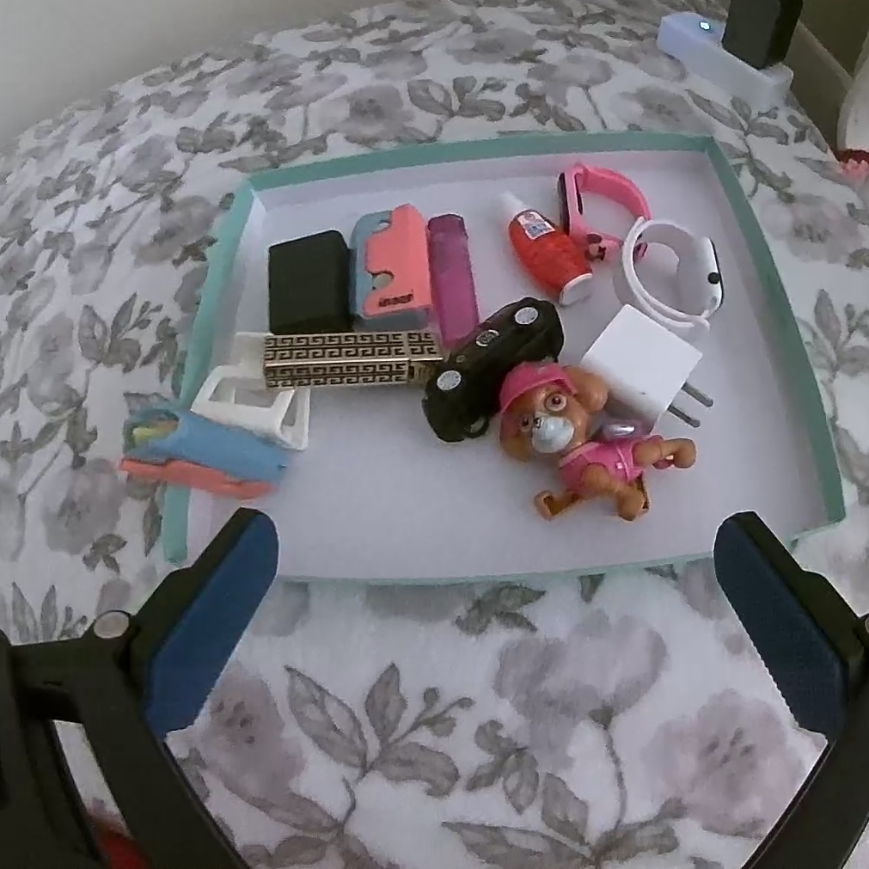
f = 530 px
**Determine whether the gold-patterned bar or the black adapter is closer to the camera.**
The closer one is the gold-patterned bar.

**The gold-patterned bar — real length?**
It comes to about 78mm.

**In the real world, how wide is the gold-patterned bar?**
Approximately 23mm.

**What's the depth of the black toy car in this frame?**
Looks like 221mm.

